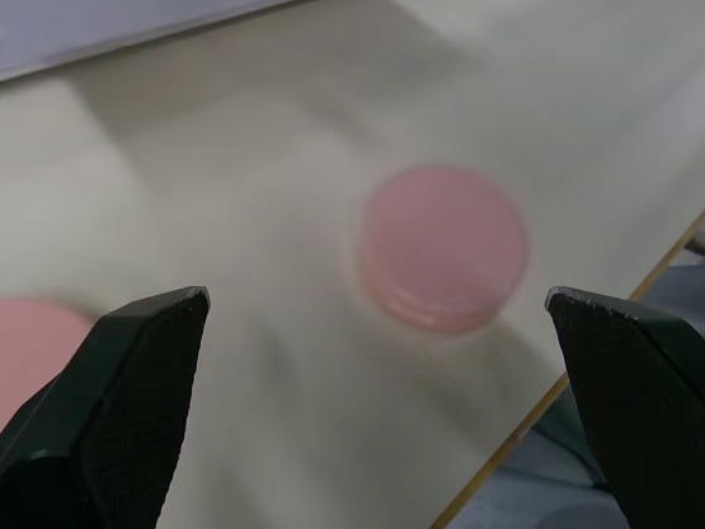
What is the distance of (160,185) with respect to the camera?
18.0 cm

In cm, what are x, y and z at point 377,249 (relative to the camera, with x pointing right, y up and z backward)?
(0.8, 0.5, -16.0)

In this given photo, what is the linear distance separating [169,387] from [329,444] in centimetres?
7.0

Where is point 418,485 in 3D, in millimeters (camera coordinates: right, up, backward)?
(18, -60, -136)

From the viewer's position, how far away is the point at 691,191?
22.1 centimetres

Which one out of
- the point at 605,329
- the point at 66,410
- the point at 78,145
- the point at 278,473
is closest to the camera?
the point at 66,410

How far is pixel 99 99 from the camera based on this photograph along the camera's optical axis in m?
0.202

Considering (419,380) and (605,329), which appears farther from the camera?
(419,380)

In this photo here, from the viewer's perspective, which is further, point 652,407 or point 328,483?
point 328,483

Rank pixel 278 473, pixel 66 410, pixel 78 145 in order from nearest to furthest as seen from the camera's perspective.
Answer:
pixel 66 410 < pixel 278 473 < pixel 78 145

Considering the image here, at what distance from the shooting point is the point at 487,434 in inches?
5.80

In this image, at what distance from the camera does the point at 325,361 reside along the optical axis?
0.151 m

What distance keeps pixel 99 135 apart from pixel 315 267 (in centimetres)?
10.2

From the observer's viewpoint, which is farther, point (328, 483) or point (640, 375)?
point (328, 483)

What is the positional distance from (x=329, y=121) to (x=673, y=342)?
0.168m

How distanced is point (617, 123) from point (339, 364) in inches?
7.24

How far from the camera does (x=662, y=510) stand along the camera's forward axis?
6.8 centimetres

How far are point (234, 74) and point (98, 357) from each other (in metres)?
0.186

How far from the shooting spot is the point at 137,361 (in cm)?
6.7

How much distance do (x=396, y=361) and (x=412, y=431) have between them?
0.021m

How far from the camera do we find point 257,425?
0.136 m

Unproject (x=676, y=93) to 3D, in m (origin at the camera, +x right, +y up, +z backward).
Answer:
(0.167, 0.088, -0.261)

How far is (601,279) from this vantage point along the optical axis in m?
0.186
